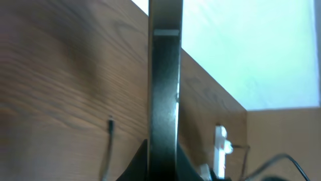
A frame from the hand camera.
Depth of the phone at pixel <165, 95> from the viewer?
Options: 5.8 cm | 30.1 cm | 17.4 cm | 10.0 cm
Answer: 5.8 cm
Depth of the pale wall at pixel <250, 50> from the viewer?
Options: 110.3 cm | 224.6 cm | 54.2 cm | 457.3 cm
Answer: 54.2 cm
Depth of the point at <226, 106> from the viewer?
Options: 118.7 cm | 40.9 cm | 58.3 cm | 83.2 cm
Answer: 83.2 cm
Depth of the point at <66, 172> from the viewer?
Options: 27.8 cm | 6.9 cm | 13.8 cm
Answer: 27.8 cm
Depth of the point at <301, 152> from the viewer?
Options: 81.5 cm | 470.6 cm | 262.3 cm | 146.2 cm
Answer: 81.5 cm
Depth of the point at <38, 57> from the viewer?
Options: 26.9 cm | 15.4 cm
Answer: 26.9 cm
